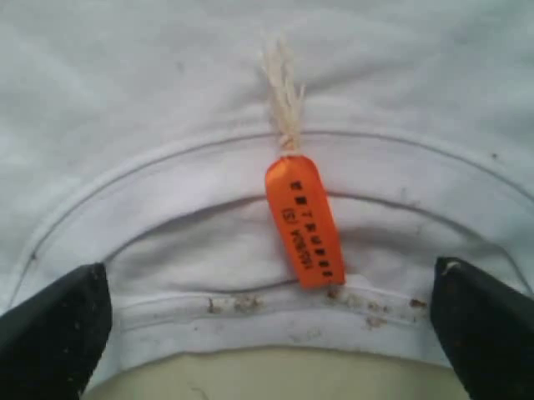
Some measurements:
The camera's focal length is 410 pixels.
After a quarter turn clockwise, is the small orange tag at <304, 221> above or below the ribbed collar?
Options: below | above
Answer: below
To set a block down between the small orange tag at <304, 221> and the ribbed collar in the image, which side of the ribbed collar should it go on, right or left?
Options: left | right
Answer: right
